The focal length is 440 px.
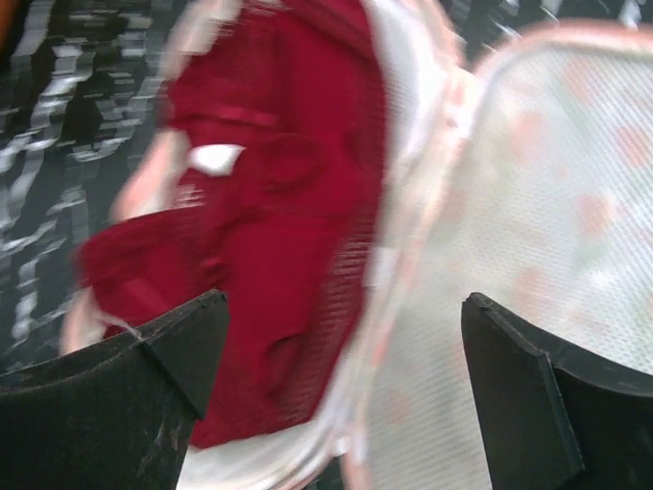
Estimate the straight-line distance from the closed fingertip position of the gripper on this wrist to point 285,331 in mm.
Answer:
95

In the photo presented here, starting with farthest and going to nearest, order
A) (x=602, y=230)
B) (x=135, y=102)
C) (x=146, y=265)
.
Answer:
1. (x=135, y=102)
2. (x=146, y=265)
3. (x=602, y=230)

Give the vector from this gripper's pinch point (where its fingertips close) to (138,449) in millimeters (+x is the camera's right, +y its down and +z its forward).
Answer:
(-44, 22, -57)

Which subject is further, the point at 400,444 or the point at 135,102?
the point at 135,102

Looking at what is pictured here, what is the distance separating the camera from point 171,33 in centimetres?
32.2

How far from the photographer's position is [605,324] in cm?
21.9

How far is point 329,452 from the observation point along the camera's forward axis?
0.778ft

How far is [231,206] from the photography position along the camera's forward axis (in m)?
0.25

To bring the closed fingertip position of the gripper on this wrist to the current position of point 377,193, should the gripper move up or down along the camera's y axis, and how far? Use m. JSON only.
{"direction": "up", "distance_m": 0.046}

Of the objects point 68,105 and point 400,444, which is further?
point 68,105

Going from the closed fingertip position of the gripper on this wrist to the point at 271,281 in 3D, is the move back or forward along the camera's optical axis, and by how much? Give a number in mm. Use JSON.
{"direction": "forward", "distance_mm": 89}

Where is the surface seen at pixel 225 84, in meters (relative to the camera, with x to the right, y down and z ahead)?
(-0.055, -0.089, 0.251)

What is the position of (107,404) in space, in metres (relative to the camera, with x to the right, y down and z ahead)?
(-0.039, 0.029, 0.082)

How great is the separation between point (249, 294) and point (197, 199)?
2.35 inches

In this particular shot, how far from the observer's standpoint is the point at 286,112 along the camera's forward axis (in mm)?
245

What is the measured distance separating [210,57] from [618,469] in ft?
0.85

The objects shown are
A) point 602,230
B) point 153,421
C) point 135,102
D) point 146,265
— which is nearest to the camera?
point 153,421

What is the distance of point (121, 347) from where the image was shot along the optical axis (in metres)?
0.10

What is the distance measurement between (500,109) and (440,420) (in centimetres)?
17.9

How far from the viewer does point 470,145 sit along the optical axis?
0.823ft

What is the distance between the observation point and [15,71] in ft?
1.18

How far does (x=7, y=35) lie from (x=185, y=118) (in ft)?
0.71

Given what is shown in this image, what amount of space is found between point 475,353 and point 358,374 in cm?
12.3

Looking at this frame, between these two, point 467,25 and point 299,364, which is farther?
point 467,25

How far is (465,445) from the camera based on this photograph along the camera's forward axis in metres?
0.23

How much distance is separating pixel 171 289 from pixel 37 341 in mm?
144

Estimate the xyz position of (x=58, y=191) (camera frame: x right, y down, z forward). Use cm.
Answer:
(-19.2, -3.9, 33.4)
